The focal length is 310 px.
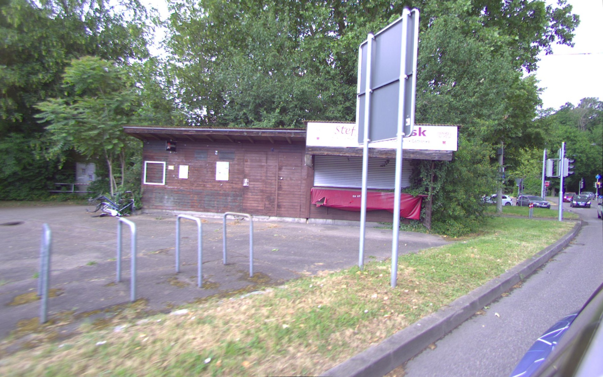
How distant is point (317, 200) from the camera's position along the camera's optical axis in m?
9.74

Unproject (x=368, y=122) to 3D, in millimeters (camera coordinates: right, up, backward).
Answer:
(1090, 918, -4785)

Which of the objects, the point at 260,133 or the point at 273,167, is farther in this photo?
the point at 273,167

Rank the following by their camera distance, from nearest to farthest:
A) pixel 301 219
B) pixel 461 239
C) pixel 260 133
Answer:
pixel 461 239 → pixel 260 133 → pixel 301 219

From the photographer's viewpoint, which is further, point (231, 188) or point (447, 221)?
point (231, 188)

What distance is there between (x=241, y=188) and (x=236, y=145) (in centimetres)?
135

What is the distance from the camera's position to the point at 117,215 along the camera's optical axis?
33.1 ft

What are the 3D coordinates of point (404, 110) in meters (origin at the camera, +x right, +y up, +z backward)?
(1.44, 0.96, -4.18)

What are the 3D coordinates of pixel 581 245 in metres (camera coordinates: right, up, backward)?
(8.21, -1.67, -9.02)

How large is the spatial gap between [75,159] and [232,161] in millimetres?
12453

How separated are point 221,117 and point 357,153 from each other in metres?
6.57

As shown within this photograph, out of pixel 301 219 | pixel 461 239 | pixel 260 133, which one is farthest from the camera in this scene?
pixel 301 219

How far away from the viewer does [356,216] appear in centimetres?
977

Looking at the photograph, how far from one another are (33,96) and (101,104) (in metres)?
8.43

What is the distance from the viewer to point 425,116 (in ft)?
34.2

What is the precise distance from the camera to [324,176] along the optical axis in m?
9.97

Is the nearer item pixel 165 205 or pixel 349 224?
pixel 349 224

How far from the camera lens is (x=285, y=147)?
10.1m

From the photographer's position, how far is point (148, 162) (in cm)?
1074

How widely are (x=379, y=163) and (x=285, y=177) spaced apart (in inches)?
118

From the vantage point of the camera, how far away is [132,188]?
11046 mm

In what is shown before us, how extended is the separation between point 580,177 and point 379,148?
98.6m

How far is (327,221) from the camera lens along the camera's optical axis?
9.91 metres
